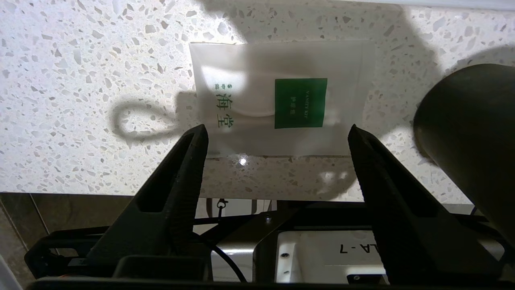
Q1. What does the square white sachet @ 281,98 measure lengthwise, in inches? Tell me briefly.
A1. At its longest, the square white sachet @ 281,98 measures roughly 3.8 in.

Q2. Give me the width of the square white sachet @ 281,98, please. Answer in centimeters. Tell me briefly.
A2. The physical width of the square white sachet @ 281,98 comes out to 6.7 cm.

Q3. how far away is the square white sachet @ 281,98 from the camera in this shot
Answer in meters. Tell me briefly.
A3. The estimated depth of the square white sachet @ 281,98 from the camera is 0.149 m.

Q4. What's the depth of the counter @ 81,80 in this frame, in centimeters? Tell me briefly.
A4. The range from the camera to the counter @ 81,80 is 14.7 cm.

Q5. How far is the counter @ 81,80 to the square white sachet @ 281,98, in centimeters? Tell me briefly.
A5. The distance from the counter @ 81,80 to the square white sachet @ 281,98 is 11.3 cm.

